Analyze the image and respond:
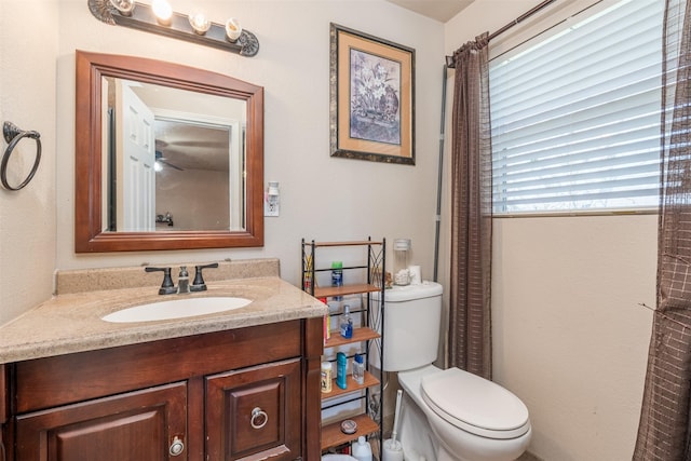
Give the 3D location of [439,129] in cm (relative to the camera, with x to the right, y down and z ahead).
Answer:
(57, -61, 188)

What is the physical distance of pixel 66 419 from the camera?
676 millimetres

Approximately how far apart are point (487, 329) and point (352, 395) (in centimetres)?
76

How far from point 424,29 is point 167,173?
1627mm

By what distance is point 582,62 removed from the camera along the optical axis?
1.27 m

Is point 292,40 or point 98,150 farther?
point 292,40

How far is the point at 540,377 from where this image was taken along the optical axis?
55.6 inches

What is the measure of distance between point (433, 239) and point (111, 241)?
157cm

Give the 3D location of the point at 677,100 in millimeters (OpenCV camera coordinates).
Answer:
(994, -388, 929)

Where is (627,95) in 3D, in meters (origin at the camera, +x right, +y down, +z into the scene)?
(1.04, -0.50, 1.14)

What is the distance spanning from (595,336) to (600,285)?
205 millimetres

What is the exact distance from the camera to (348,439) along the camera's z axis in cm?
135

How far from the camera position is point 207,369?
0.81m

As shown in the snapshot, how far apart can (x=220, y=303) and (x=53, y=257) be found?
23.0 inches

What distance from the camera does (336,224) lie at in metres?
1.56

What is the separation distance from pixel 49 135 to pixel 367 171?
4.13ft

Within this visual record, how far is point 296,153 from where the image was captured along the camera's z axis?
57.6 inches

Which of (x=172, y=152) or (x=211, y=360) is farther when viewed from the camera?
(x=172, y=152)

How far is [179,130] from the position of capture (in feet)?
4.12

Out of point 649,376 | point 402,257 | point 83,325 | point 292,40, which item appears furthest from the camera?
point 402,257

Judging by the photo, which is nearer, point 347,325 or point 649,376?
point 649,376

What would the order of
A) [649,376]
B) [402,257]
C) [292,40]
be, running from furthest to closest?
[402,257] → [292,40] → [649,376]

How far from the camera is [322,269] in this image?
150 centimetres
